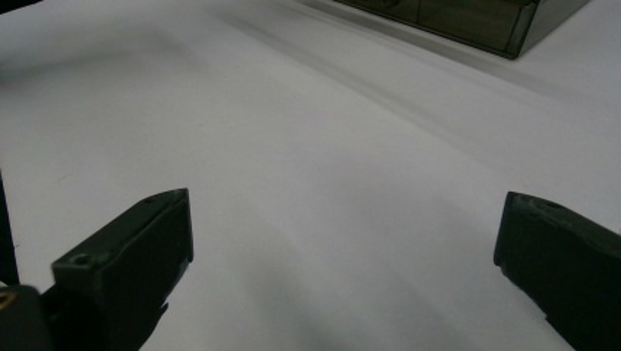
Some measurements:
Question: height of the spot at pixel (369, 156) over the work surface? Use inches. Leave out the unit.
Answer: 0.0

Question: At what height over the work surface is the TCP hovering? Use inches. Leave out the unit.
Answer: 1.5

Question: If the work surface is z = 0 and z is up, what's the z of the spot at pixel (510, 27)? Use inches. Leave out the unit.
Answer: 0.7

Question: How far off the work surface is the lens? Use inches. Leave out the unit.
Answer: 5.2

